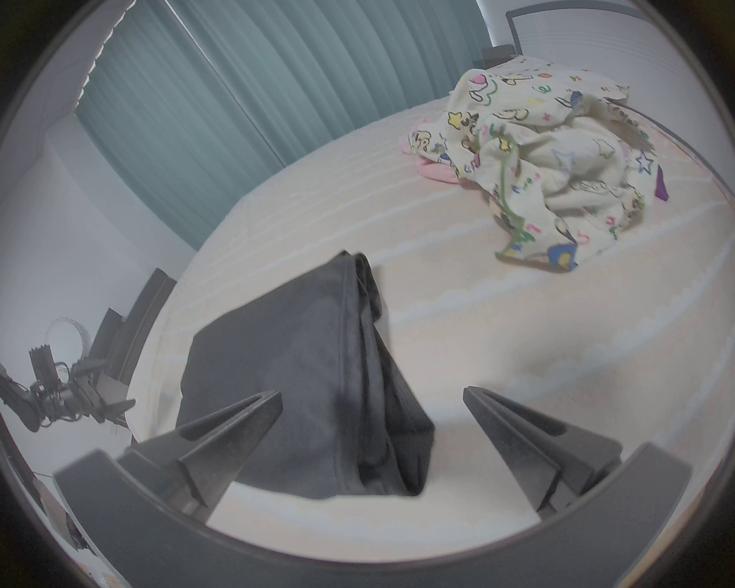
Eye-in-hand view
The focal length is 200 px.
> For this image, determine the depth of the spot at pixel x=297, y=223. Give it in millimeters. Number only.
370
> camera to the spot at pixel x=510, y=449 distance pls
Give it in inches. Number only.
2
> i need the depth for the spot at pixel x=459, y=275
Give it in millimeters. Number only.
160
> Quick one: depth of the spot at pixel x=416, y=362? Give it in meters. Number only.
0.14
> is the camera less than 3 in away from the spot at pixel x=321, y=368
No.
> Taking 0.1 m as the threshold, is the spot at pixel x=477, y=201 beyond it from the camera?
Yes.
